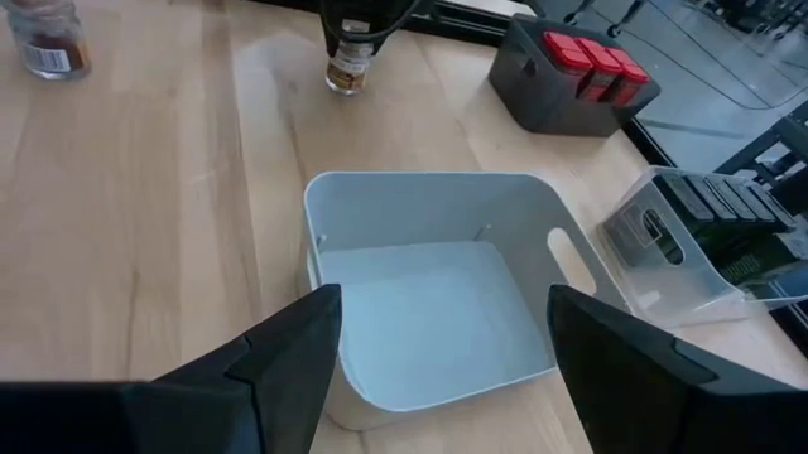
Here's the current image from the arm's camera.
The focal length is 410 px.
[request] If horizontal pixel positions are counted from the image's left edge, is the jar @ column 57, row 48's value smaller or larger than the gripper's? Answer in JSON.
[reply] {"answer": "smaller"}
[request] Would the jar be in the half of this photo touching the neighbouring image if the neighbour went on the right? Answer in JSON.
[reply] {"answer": "no"}
